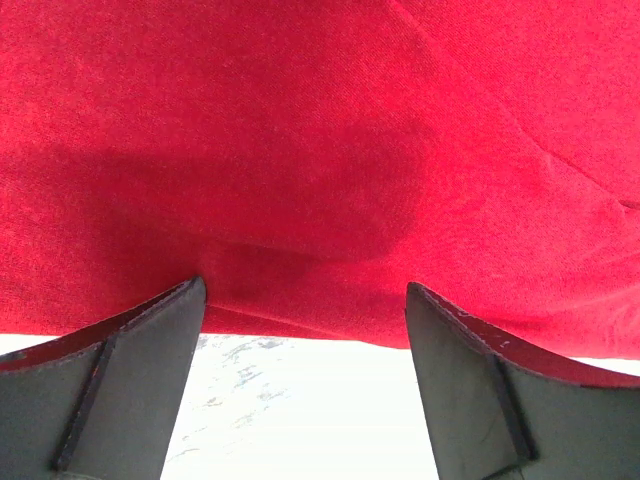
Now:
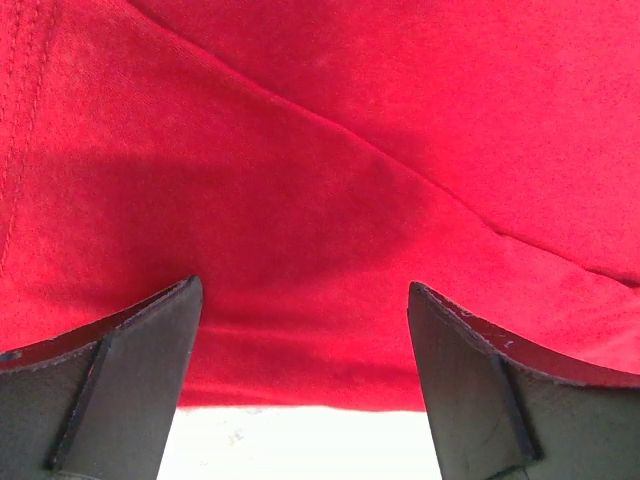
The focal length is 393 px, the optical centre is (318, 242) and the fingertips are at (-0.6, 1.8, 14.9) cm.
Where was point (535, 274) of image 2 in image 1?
[568, 200]
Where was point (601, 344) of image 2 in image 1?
[623, 288]
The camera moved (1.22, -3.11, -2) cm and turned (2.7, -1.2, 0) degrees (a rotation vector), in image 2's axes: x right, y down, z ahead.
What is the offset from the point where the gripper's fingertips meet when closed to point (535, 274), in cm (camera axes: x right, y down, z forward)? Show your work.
Match in image 1: (568, 200)
Lens distortion: small
With the camera's turn undone = (568, 200) rotated by (-2.7, 1.2, 0) degrees = (579, 218)
Shift in y = 218 - 274 = -56 px
Pixels from centre = 218 - 242 = -24 px
Depth = (focal length * move down - pixels from centre * move ahead) / shift = (393 * (-3.11) - (-24) * (-2)) / (-56) = (-1222.23 - 48) / (-56) = -1270.23 / (-56) = 22.7 cm
Right of the camera ≈ 12.7 cm
Down from the camera ≈ 1.9 cm
From the fingertips = (right, down, depth) - fingertips = (12.7, 1.9, 22.7) - (-0.6, 1.8, 14.9) = (13.3, 0.1, 7.8) cm
Between the fingers? no
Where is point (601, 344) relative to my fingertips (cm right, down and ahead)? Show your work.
Match in image 1: (623, 288)
Lens distortion: small
With the camera's turn undone = (623, 288) rotated by (-2.7, 1.2, 0) degrees = (639, 308)
Shift in x = 639 - 601 = 38 px
Pixels from centre = 639 - 318 = 321 px
Depth = (focal length * move right - pixels from centre * move ahead) / shift = (393 * 1.22 - 321 * (-2)) / 38 = (479.46 - (-642)) / 38 = 1121.46 / 38 = 29.5 cm
Right of the camera ≈ 21.6 cm
Down from the camera ≈ 7.8 cm
From the fingertips = (right, down, depth) - fingertips = (21.6, 7.8, 29.5) - (-0.6, 1.8, 14.9) = (22.2, 6.0, 14.6) cm
Between the fingers? no
